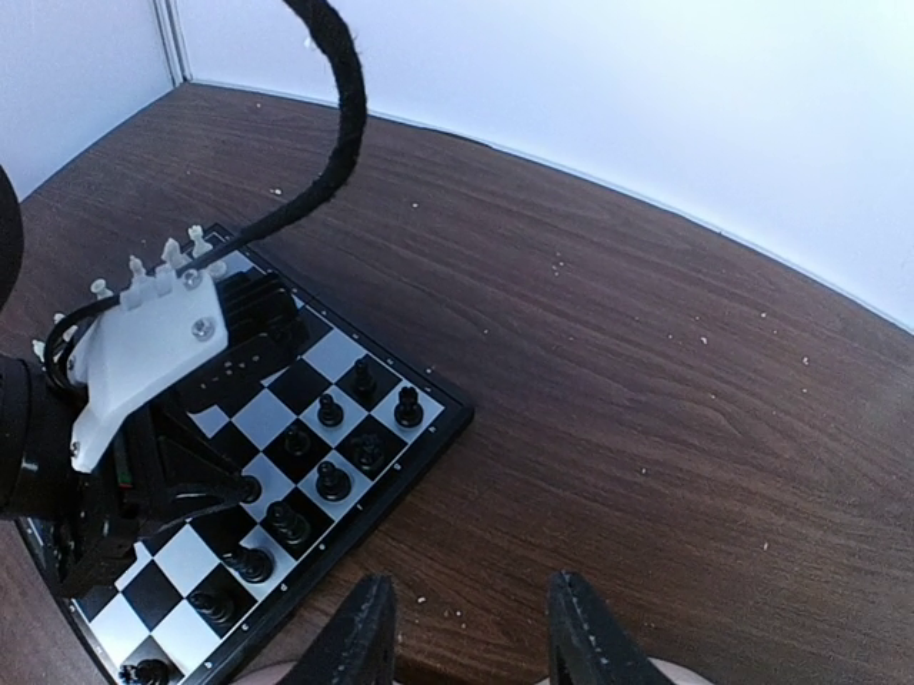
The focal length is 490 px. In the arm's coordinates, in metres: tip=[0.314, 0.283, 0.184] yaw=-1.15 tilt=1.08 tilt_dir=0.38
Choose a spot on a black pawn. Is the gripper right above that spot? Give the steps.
Black pawn: pixel (334, 484)
Where the gripper would land: (452, 638)
Gap right in the picture ≈ -0.065 m
Gap up in the picture ≈ 0.080 m
Picture right, in the arm's axes = (cos(yaw), sin(yaw)) = (cos(-1.15), sin(-1.15)) = (0.408, -0.913)
Picture up, in the arm's axes = (-sin(yaw), cos(yaw)) = (0.913, 0.408)
Move = gap right × picture right + gap up × picture up = -0.065 × (0.408, -0.913) + 0.080 × (0.913, 0.408) = (0.047, 0.092) m
Target = tip + move = (0.314, 0.283) + (0.047, 0.092) = (0.361, 0.375) m
Distance to move = √(0.047² + 0.092²) = 0.103 m
Lined up (within 0.02 m)? 0.103 ≥ 0.02, so no
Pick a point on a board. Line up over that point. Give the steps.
Board: pixel (137, 620)
Where the gripper would land: (452, 638)
Gap right in the picture ≈ -0.177 m
Gap up in the picture ≈ -0.015 m (measured in the arm's xy plane; from this camera angle, the point appears above the landing spot)
Picture right, in the arm's axes = (cos(yaw), sin(yaw)) = (cos(-1.15), sin(-1.15)) = (0.408, -0.913)
Picture up, in the arm's axes = (-sin(yaw), cos(yaw)) = (0.913, 0.408)
Move = gap right × picture right + gap up × picture up = -0.177 × (0.408, -0.913) + (-0.015) × (0.913, 0.408) = (-0.086, 0.155) m
Target = tip + move = (0.314, 0.283) + (-0.086, 0.155) = (0.228, 0.438) m
Distance to move = √((-0.086)² + 0.155²) = 0.177 m
Lined up before moving (within 0.02 m)? 0.177 ≥ 0.02, so no
